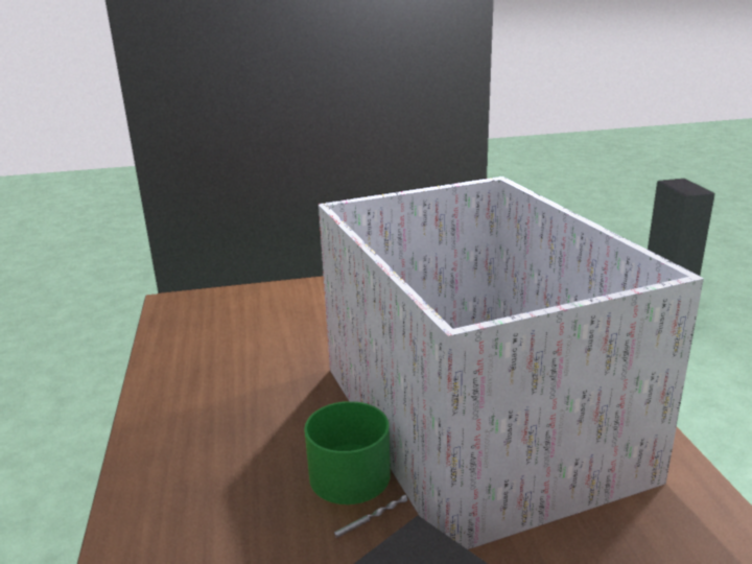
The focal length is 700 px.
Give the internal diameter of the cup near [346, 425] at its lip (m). 0.063
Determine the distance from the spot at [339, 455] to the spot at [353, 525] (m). 0.052
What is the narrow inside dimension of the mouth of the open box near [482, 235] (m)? 0.182
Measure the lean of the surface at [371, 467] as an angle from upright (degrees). 0
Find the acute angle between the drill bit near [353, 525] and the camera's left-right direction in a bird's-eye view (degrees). 35
